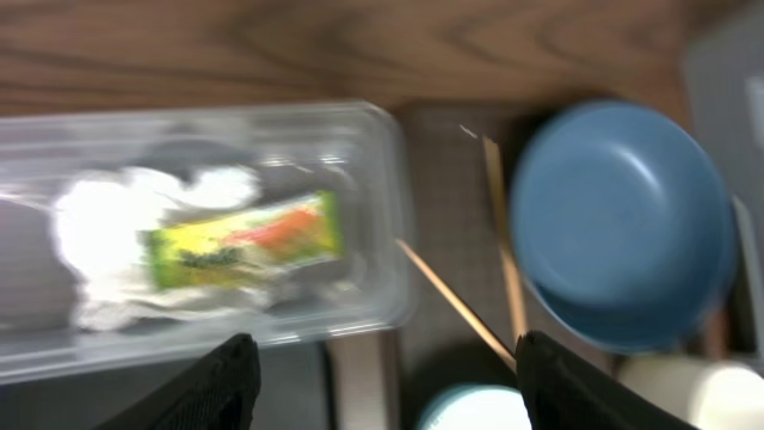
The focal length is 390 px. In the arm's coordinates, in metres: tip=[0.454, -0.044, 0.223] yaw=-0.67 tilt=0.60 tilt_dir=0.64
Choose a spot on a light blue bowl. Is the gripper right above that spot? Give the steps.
Light blue bowl: at (624, 239)
Spot straight below the gripper: (334, 291)
Gap right in the image ≈ 0.269 m
Gap up in the image ≈ 0.046 m
Image right, in the arm's axes = (cos(yaw), sin(yaw)) = (cos(-0.67), sin(-0.67)) = (0.784, -0.621)
Image up, in the arm's axes = (-sin(yaw), cos(yaw)) = (0.621, 0.784)
Move = gap right * image right + gap up * image up = 0.269 * (0.784, -0.621) + 0.046 * (0.621, 0.784) = (0.239, -0.131) m
Target = tip + move = (0.454, -0.044) + (0.239, -0.131) = (0.693, -0.175) m
Length of the move = sqrt(0.239^2 + (-0.131)^2) = 0.273 m
Lined up (within 0.02 m)? 0.273 >= 0.02, so no
